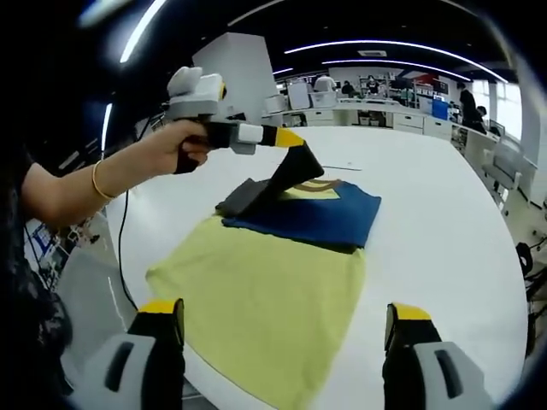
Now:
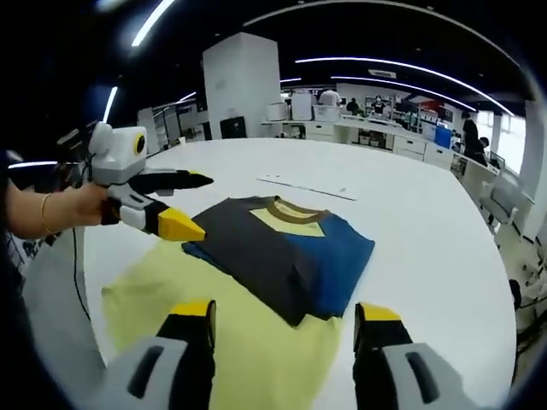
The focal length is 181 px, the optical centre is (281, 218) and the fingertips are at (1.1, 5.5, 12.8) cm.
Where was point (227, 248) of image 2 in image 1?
[263, 216]
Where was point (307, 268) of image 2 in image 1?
[330, 220]
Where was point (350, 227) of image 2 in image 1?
[360, 189]
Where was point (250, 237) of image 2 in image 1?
[282, 204]
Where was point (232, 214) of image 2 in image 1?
[259, 191]
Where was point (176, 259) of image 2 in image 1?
[218, 233]
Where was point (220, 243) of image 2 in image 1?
[256, 213]
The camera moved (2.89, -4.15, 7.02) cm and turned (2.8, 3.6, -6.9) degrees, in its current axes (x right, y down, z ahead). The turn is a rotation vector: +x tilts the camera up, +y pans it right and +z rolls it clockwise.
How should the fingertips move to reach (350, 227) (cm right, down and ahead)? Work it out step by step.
In image 1: (360, 189)
Lens distortion: too large to triangulate
Depth by eye ≈ 31.1 cm
Right of the camera ≈ 12.7 cm
Down from the camera ≈ 1.6 cm
From the fingertips = (right, down, depth) - fingertips = (12.7, 1.6, 31.1) - (1.1, 5.5, 12.8) = (11.6, -3.9, 18.3) cm
Between the fingers? no
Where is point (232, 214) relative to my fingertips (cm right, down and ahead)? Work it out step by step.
In image 1: (259, 191)
Lens distortion: too large to triangulate
Depth by eye ≈ 36.2 cm
Right of the camera ≈ -10.1 cm
Down from the camera ≈ -0.8 cm
From the fingertips = (right, down, depth) - fingertips = (-10.1, -0.8, 36.2) - (1.1, 5.5, 12.8) = (-11.2, -6.3, 23.4) cm
Between the fingers? no
